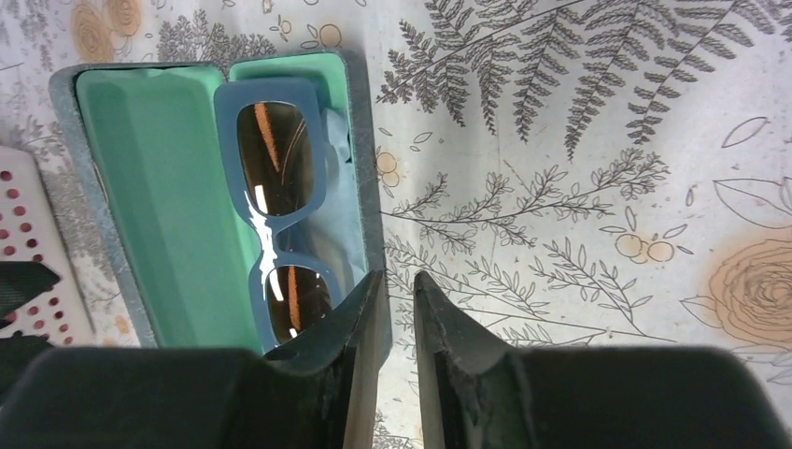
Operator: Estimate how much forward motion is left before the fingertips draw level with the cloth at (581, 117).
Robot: about 4.1 cm
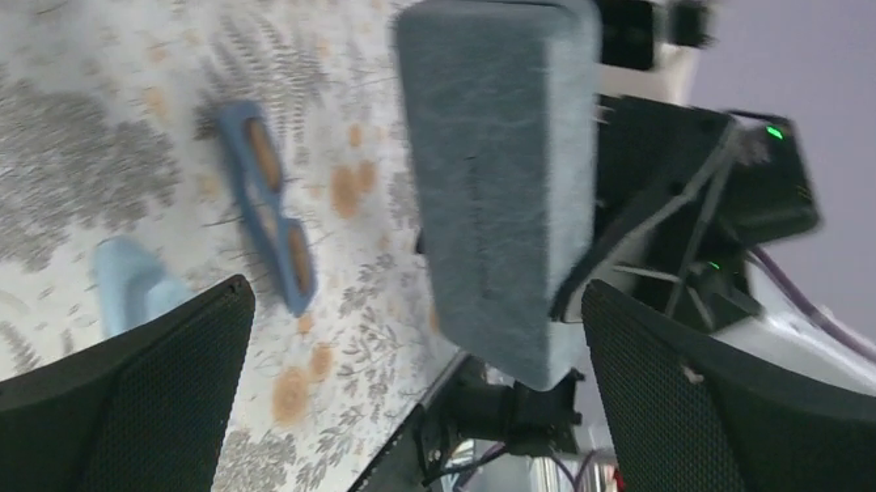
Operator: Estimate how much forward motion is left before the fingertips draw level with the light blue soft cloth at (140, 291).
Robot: about 7.2 cm
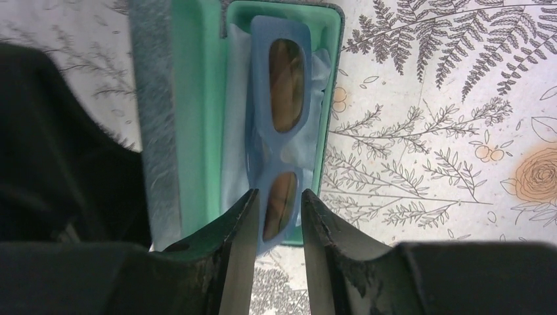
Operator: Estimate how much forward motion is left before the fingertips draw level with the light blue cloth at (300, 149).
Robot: about 3.7 cm
